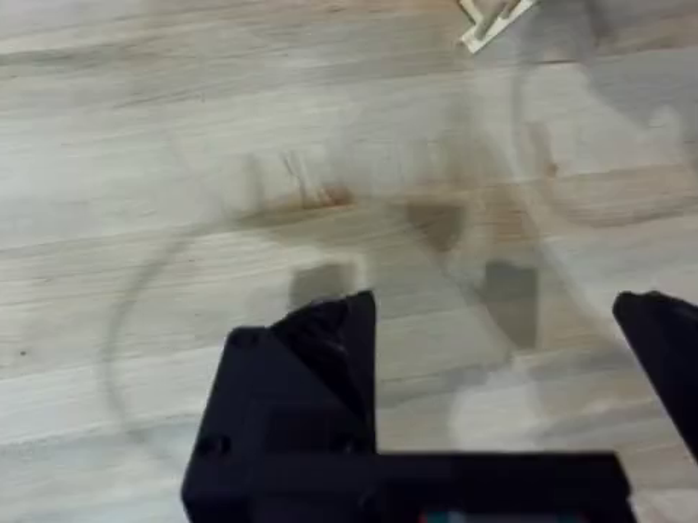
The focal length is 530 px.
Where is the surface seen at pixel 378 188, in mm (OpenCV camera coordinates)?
(23, -56, 406)

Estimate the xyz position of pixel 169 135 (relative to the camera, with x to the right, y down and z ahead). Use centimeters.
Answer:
(-13.1, -9.2, 39.8)

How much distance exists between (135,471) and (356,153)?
28.8 cm

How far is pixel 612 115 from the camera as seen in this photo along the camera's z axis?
415 millimetres

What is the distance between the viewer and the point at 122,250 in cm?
39.6

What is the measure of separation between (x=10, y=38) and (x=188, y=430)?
309mm

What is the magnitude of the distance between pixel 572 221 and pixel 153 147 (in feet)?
1.068

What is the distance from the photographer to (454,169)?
40.9 centimetres

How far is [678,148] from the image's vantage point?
1.372 feet

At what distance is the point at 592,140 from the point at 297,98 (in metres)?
0.235

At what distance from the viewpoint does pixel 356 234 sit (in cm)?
40.5

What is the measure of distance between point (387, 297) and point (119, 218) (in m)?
0.205

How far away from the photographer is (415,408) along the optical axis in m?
0.408

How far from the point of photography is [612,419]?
417 millimetres

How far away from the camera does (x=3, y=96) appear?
0.391 m

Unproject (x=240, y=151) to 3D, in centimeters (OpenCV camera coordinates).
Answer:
(-8.0, -8.2, 40.0)

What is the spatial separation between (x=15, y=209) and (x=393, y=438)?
324 mm

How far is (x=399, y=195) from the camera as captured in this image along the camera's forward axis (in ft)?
1.334
